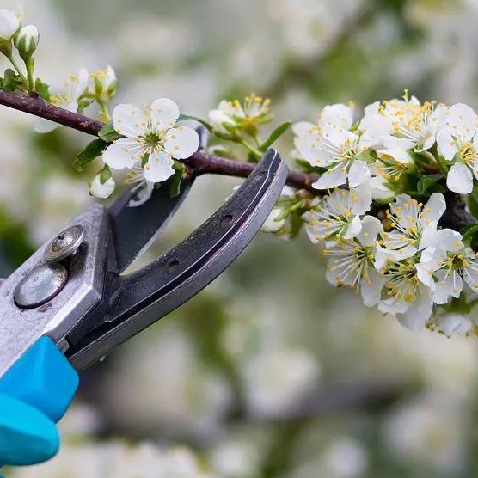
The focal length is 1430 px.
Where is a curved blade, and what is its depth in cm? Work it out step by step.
Position in the image: (180, 267)
Opposite edges: (70, 360), (287, 174)
Size in pixels = sqrt((287 - 70)^2 + (360 - 174)^2) = 286 px
Actual size: about 7.8 cm
Depth = focal length * actual size / size in pixels = 1430 * 7.8 / 286 = 39.0 cm
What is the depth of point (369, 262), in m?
0.380
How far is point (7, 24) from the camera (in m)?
0.377
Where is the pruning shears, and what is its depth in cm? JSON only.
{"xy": [92, 283], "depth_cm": 40.2}
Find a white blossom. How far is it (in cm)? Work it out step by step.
Position in the image: (150, 139)
Opposite edges: (109, 144), (197, 134)
Size in pixels = sqrt((197 - 109)^2 + (144 - 134)^2) = 89 px
Actual size: about 2.3 cm
Depth = focal length * actual size / size in pixels = 1430 * 2.3 / 89 = 37.0 cm
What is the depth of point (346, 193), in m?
0.373
